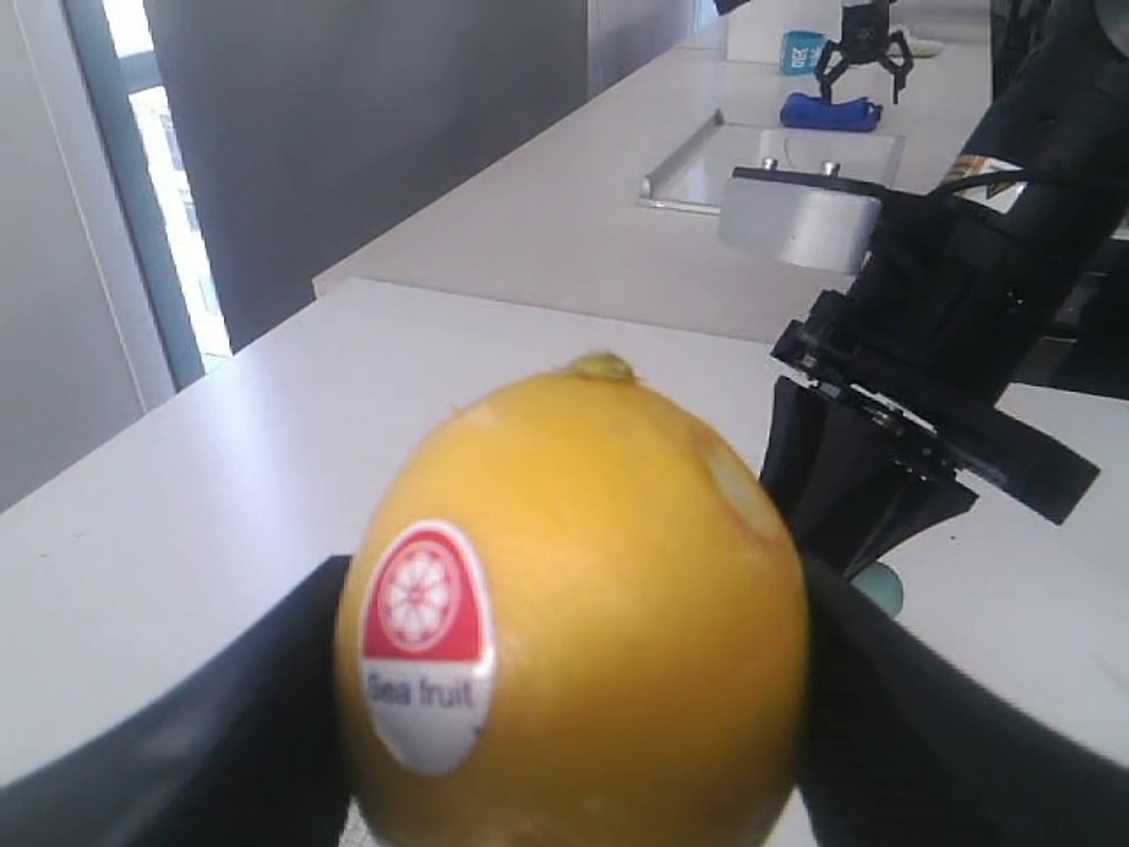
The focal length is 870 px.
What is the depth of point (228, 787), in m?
0.070
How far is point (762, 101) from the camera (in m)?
1.365
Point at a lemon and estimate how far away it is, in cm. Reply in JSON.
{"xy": [574, 613], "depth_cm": 8.1}
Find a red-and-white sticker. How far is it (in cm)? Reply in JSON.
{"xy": [426, 625], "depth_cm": 8.4}
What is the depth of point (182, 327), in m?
1.002
